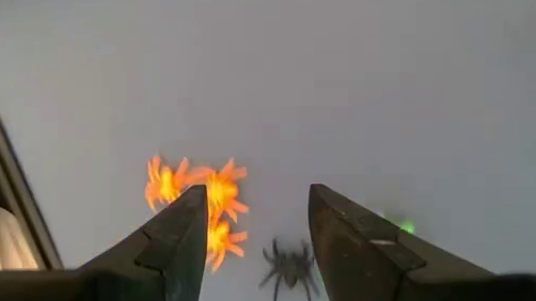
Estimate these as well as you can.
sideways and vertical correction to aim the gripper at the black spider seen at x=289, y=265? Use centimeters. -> right by 2.2; down by 6.8
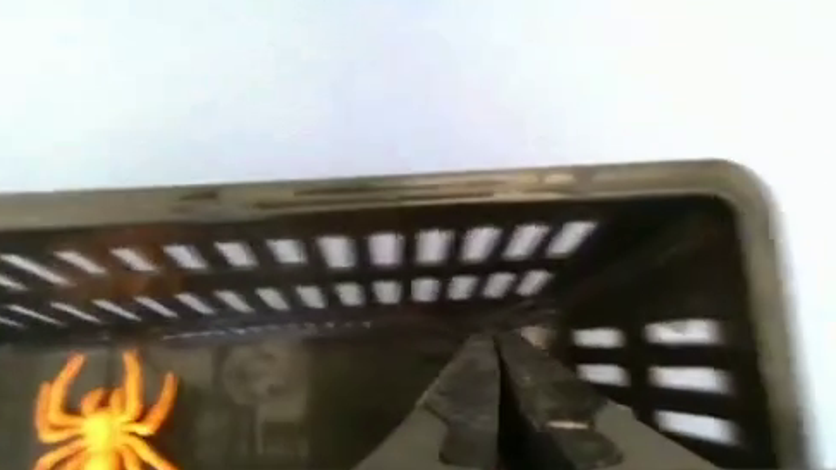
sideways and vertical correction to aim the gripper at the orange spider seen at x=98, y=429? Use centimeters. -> left by 7.3; down by 0.8
